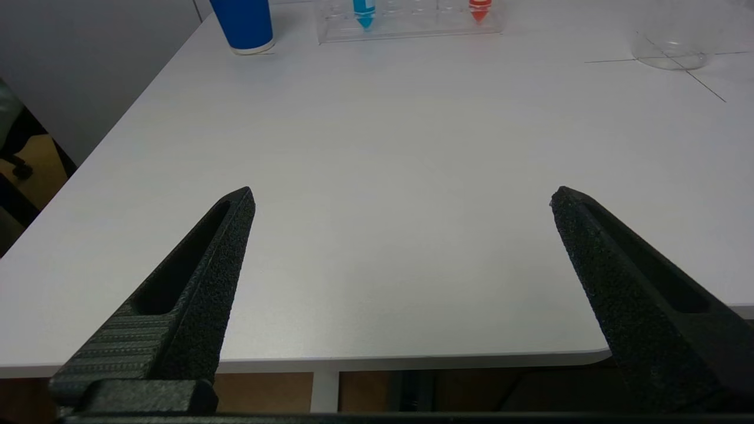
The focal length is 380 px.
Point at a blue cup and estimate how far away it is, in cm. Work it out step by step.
Position in the image: (244, 18)
Edge pixels: (222, 28), (271, 21)
Size in the image = sqrt((271 - 222)^2 + (28 - 21)^2) = 49 px
Actual size ≈ 6.1 cm
Depth = focal length * actual size / size in the image = 380 * 6.1 / 49 = 47.3 cm
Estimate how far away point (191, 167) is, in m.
0.337
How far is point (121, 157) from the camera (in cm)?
35.7
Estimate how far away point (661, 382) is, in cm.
7.1
